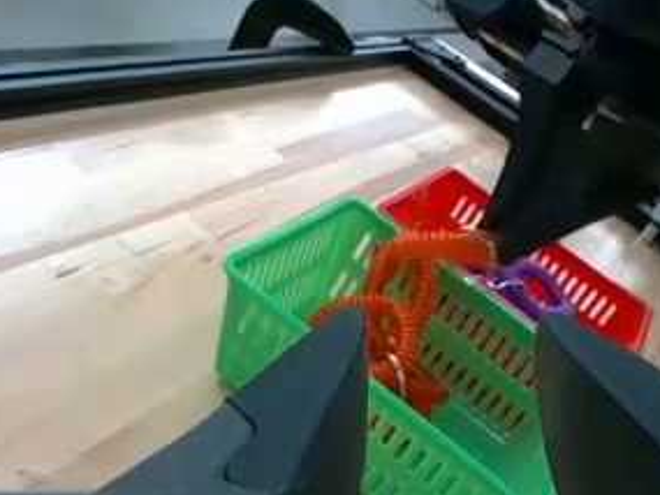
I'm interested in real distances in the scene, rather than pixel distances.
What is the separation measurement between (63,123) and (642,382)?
0.40m

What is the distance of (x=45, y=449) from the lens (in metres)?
0.26

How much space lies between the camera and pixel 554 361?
9.6cm

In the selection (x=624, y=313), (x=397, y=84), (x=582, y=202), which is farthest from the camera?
(x=397, y=84)

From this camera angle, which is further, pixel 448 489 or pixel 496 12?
pixel 496 12

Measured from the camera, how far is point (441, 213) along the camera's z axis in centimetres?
45.0

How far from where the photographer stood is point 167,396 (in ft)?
1.00

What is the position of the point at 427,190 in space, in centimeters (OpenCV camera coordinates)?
(5.7, -3.3, 43.1)

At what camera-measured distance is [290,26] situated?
69.8cm

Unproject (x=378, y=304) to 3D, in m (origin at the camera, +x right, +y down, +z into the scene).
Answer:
(0.021, 0.024, 0.319)

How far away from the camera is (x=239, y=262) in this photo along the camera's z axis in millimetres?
297

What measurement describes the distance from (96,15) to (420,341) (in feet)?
7.83

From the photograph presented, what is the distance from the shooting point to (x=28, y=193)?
366 mm

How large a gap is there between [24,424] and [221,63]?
351mm

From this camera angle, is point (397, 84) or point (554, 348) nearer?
point (554, 348)

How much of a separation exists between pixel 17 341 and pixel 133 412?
0.05 metres

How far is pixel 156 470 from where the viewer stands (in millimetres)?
63
